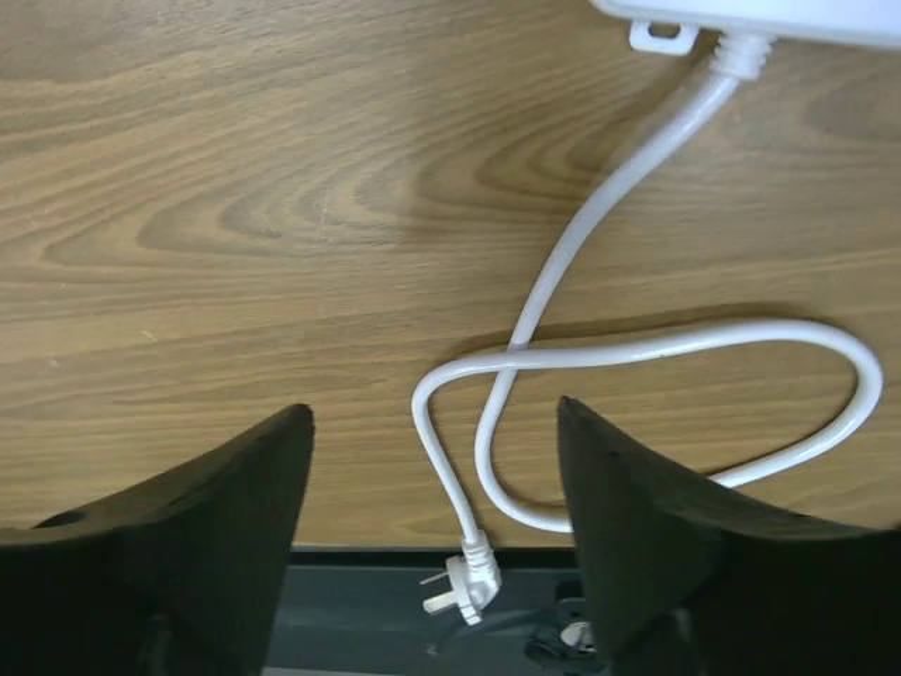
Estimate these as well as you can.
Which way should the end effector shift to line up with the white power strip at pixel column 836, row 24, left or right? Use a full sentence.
Relative to my fingers, the white power strip at pixel column 836, row 24 is on my right.

